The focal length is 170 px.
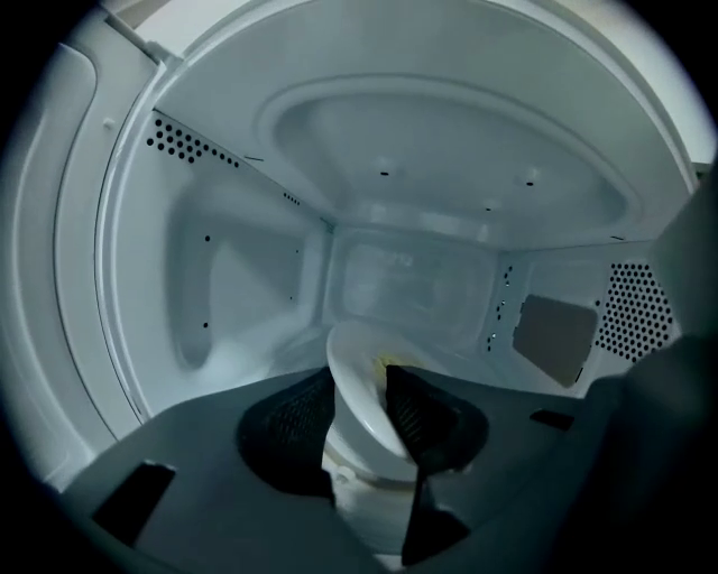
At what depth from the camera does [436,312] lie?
10.59 inches

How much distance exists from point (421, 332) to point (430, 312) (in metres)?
0.038

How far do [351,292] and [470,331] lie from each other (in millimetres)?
219

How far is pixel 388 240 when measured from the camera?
26.7 centimetres

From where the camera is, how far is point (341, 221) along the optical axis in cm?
25.2

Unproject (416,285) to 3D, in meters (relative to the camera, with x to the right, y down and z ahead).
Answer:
(0.094, 0.000, 0.270)

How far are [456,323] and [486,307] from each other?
60mm

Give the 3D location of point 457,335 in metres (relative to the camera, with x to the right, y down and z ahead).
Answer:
(0.168, 0.088, 0.263)

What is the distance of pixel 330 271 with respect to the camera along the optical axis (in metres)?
0.281

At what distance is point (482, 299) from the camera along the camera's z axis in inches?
9.87

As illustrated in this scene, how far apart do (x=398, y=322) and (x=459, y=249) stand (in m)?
0.158

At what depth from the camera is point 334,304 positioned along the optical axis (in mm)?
292

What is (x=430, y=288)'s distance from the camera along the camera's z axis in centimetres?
26.7

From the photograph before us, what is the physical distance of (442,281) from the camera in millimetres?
261

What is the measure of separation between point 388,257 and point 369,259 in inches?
1.24

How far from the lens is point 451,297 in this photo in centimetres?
26.1

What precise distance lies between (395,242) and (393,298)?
93 mm

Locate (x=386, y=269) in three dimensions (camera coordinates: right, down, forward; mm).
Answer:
(44, -25, 275)
